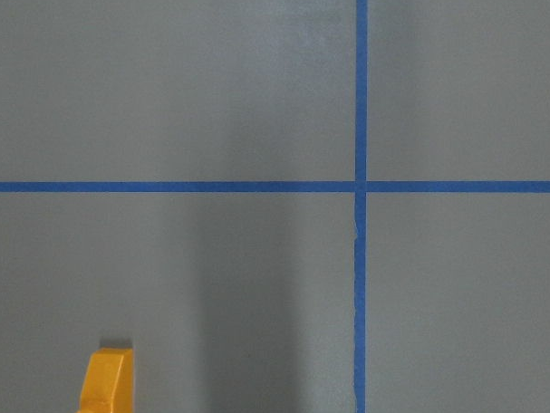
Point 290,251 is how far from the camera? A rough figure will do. around 38 centimeters
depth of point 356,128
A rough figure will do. around 37 centimeters
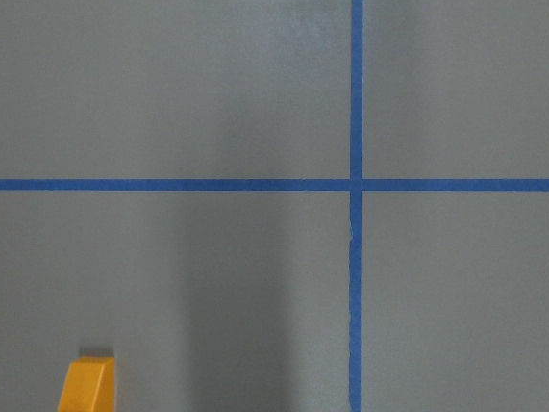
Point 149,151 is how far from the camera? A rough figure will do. around 39 centimeters
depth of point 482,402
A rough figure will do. around 36 centimeters
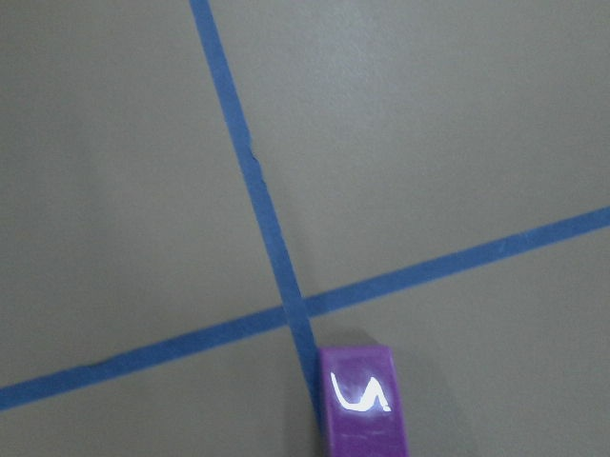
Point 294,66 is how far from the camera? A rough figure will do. around 24 centimeters
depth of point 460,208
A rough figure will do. around 23 centimeters
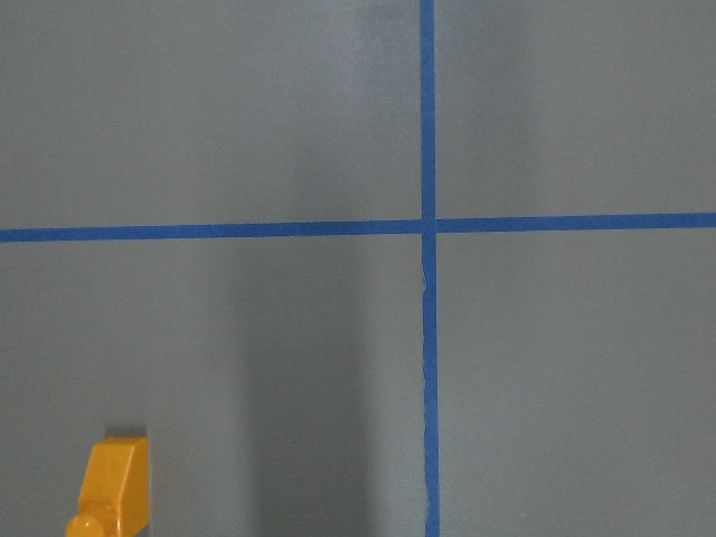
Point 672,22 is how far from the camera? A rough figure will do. around 35 centimeters
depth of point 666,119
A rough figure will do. around 35 centimeters
